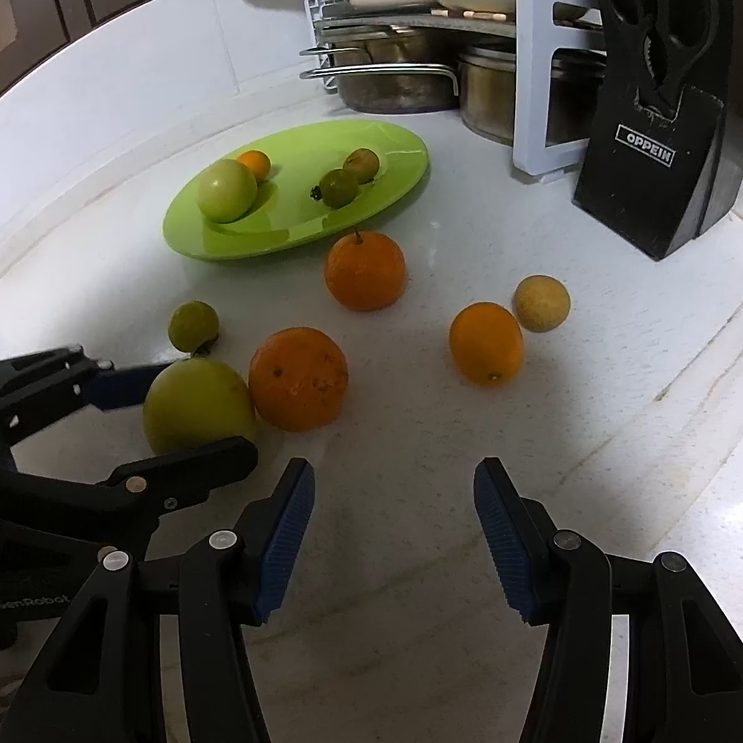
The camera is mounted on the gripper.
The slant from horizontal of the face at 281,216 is 3 deg.
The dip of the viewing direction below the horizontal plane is 55 deg.
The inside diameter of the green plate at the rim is 20 centimetres.
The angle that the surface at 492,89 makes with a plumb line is 4 deg.
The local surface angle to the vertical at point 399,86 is 8 deg.
